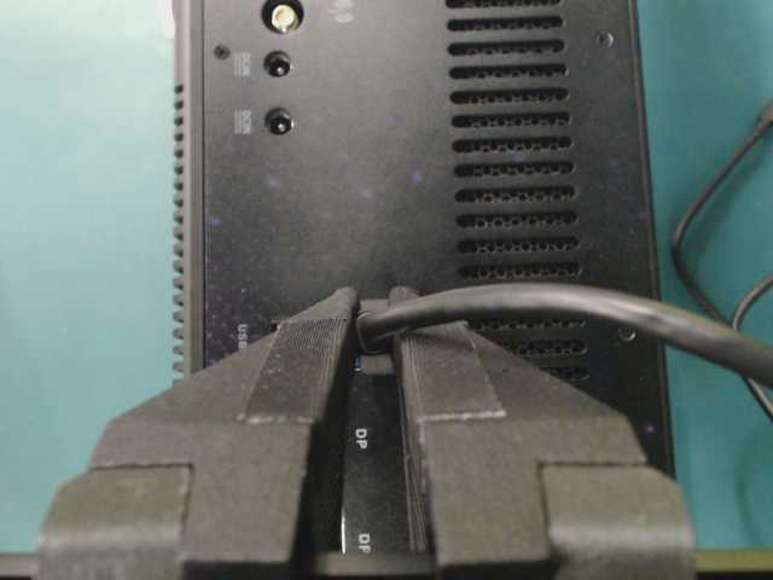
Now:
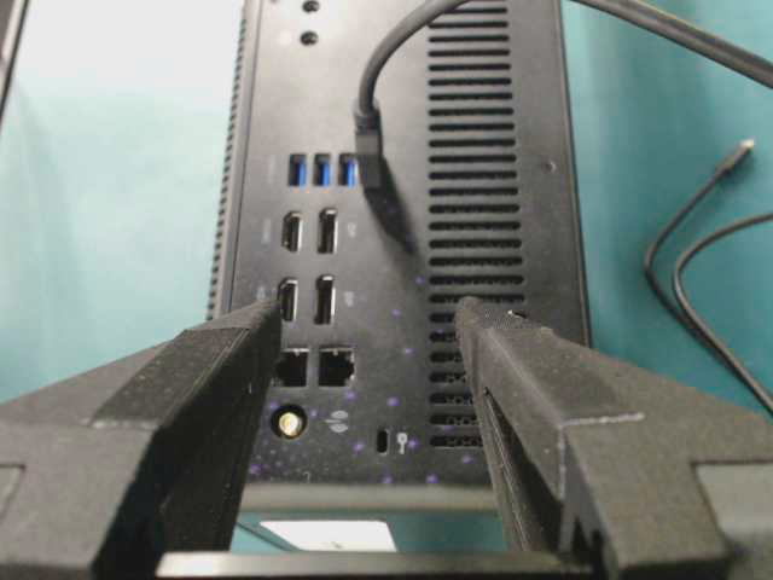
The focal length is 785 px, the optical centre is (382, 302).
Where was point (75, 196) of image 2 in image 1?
out of view
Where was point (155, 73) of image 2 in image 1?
out of view
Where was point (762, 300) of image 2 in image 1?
out of view
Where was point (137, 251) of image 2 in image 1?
[64, 242]
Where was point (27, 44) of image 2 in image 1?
out of view
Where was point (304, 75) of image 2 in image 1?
[280, 186]
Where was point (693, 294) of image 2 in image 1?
[726, 278]
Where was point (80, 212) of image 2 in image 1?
out of view
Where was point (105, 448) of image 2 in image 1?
on the gripper
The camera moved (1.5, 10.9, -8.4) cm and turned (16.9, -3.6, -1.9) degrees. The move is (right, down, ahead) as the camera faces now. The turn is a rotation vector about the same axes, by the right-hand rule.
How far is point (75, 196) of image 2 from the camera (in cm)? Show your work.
Same point in image 1: out of view, so can't triangulate
Depth by eye ≈ 48.0 cm
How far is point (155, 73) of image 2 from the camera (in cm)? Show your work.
Same point in image 1: out of view, so can't triangulate
Depth by eye ≈ 50.9 cm
